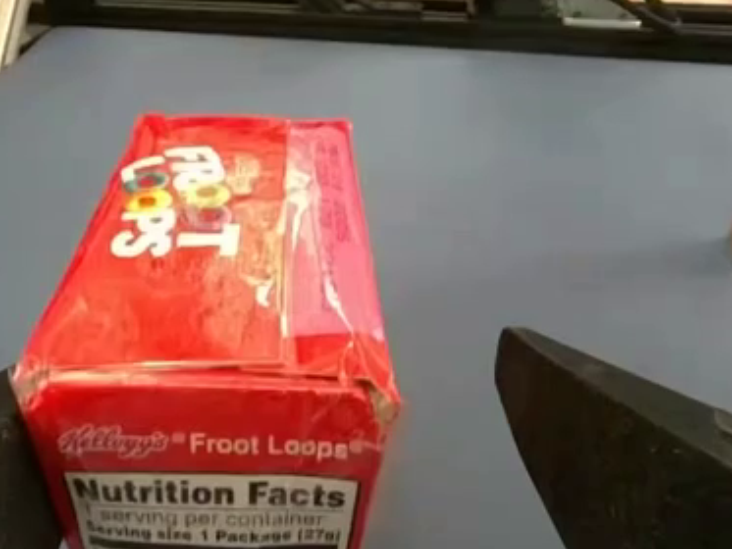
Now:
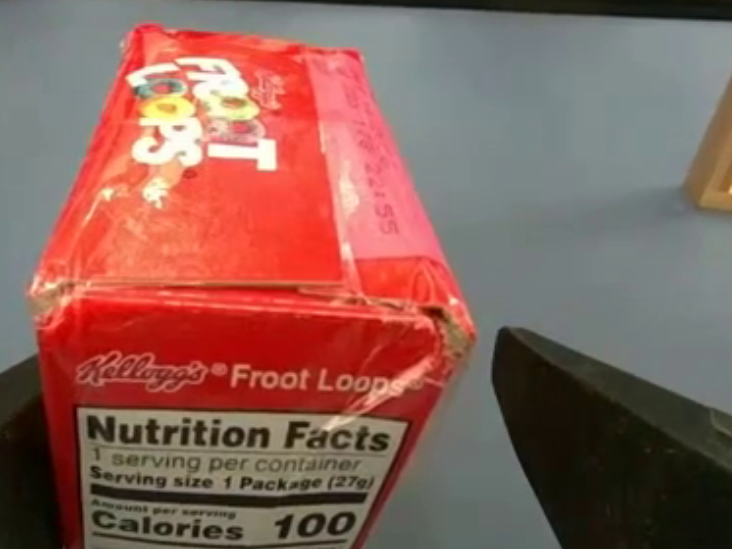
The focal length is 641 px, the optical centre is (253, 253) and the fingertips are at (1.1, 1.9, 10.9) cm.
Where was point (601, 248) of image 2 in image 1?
[641, 301]
